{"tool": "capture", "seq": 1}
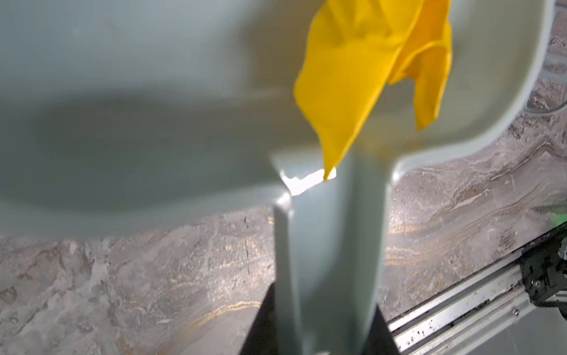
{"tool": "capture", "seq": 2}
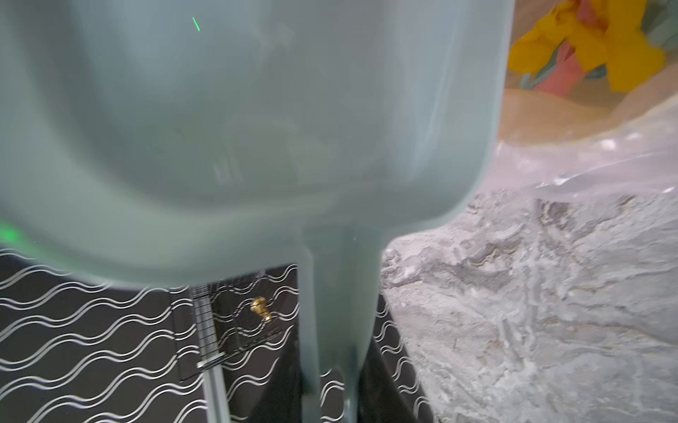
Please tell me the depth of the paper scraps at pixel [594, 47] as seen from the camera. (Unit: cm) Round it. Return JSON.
{"estimate_cm": 16}
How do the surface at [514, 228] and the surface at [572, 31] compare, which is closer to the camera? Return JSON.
{"estimate": "surface at [572, 31]"}
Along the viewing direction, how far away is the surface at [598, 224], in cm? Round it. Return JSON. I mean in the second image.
{"estimate_cm": 26}
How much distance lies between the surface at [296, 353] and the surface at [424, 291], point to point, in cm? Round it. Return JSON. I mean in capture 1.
{"estimate_cm": 44}
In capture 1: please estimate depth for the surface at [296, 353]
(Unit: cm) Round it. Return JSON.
{"estimate_cm": 7}
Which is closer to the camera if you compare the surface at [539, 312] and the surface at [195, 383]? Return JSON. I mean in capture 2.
{"estimate": "surface at [539, 312]"}
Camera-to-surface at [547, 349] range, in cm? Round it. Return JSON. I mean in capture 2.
{"estimate_cm": 32}
